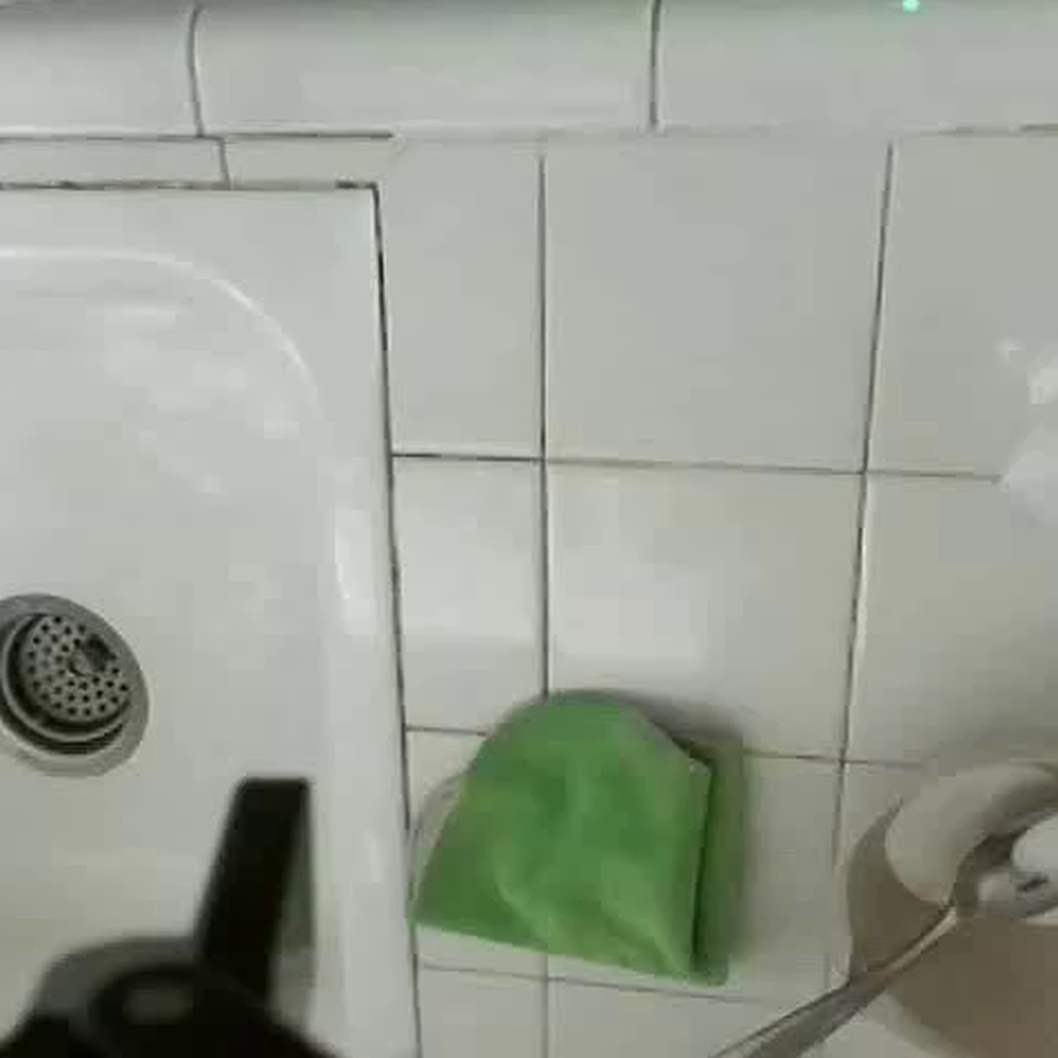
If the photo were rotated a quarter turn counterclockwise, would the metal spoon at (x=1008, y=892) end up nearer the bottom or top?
top
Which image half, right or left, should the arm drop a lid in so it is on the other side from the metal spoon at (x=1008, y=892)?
left
